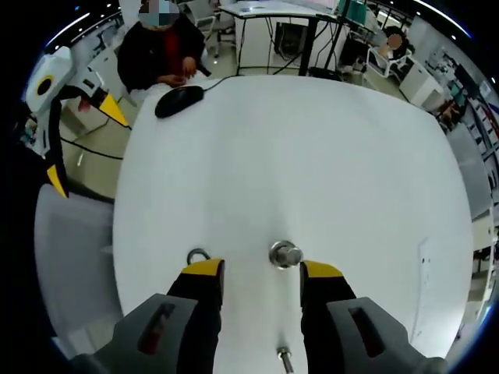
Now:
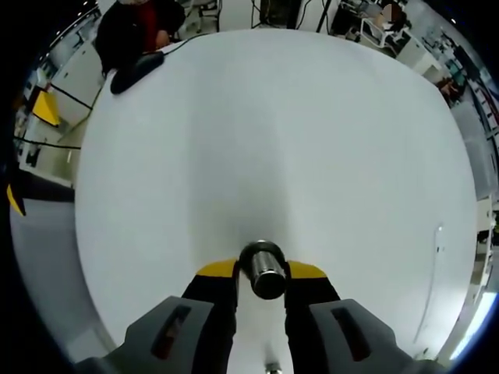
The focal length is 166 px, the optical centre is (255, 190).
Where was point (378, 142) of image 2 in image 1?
[368, 177]
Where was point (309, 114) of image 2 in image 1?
[318, 157]
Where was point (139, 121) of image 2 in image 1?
[190, 149]
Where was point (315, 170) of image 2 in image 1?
[320, 197]
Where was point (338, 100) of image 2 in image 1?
[339, 145]
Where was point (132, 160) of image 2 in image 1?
[185, 178]
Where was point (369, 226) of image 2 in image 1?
[358, 237]
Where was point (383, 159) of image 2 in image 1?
[371, 189]
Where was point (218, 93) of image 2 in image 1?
[254, 136]
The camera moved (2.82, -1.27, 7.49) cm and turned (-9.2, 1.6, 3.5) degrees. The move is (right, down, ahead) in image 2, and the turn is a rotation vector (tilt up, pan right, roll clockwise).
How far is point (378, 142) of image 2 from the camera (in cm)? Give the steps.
In image 1: (368, 177)
Lens distortion: too large to triangulate
Depth ≈ 16.5 cm
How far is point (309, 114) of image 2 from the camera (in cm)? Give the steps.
In image 1: (318, 157)
Lens distortion: too large to triangulate
Depth ≈ 16.7 cm
